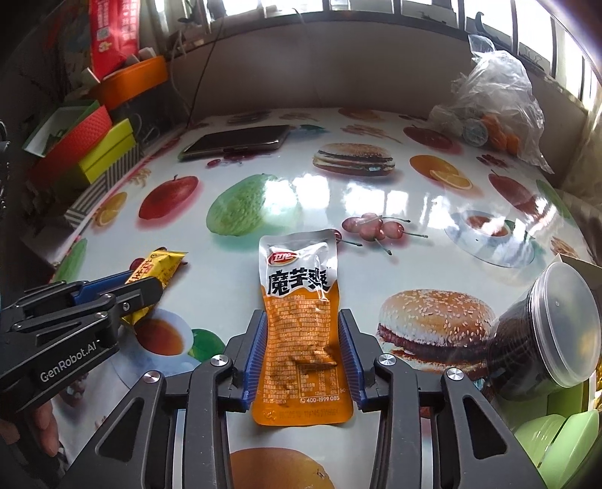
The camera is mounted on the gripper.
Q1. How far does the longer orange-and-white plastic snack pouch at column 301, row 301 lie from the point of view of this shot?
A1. 12.9 centimeters

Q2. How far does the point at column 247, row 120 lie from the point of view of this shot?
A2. 38.0 centimeters

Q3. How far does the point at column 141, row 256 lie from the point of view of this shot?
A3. 18.2 centimeters

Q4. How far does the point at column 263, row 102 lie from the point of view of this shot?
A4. 42.0 centimeters

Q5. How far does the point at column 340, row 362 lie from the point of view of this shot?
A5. 10.8 centimeters

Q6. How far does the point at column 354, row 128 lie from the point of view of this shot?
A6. 30.4 centimeters

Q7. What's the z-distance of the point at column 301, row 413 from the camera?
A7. 9.7 centimeters

